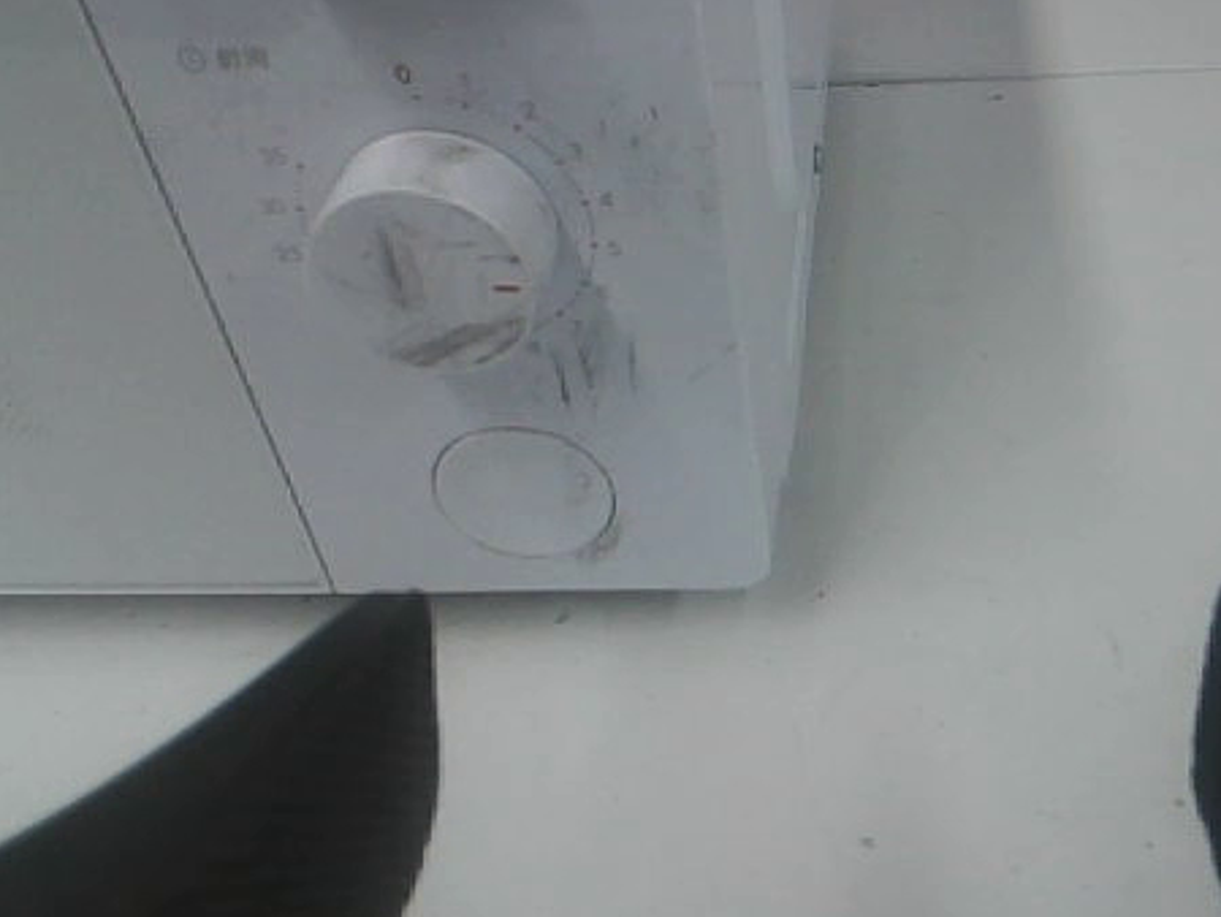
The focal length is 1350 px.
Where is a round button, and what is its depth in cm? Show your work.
Position in the image: (522, 492)
Opposite edges: (435, 493), (614, 493)
Size in pixels = 614 - 435 = 179 px
Real size: about 3.5 cm
Distance from the camera = focal length * real size / size in pixels = 1350 * 3.5 / 179 = 26.4 cm
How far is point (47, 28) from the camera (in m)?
0.209
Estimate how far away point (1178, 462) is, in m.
0.330
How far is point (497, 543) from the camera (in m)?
0.274
